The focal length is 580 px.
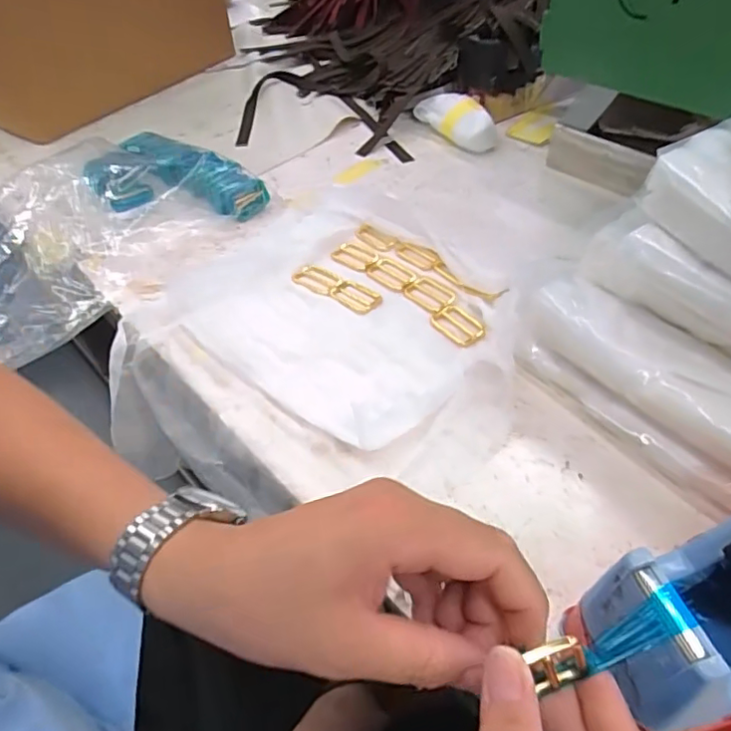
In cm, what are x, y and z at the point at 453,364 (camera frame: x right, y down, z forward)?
(6.8, -0.1, 44.7)

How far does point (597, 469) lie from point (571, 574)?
82 mm

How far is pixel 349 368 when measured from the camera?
0.459 m

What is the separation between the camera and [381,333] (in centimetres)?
48.4

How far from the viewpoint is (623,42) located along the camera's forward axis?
403 millimetres

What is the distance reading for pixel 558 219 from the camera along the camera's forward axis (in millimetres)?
589

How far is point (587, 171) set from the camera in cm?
63.3

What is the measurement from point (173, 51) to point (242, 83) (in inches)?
6.97

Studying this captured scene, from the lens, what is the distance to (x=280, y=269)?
0.540 m

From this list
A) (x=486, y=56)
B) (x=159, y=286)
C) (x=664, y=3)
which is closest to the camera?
(x=664, y=3)

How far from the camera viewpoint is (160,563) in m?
0.264

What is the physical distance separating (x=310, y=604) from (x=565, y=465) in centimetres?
23.5

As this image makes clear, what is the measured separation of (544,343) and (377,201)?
10.25 inches

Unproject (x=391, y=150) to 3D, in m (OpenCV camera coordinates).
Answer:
(0.033, -0.267, 0.716)

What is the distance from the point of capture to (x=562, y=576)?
1.130 ft

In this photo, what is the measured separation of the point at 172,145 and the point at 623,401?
0.582 m

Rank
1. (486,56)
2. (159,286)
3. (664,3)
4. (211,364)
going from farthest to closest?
(486,56) → (159,286) → (211,364) → (664,3)

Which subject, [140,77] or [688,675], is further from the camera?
[140,77]

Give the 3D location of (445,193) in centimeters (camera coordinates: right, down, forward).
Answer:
(8.8, -18.9, 63.2)

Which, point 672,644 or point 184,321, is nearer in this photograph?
point 672,644

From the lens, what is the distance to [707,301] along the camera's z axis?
346mm

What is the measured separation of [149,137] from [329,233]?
30.4 centimetres

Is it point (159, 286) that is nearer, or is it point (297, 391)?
point (297, 391)
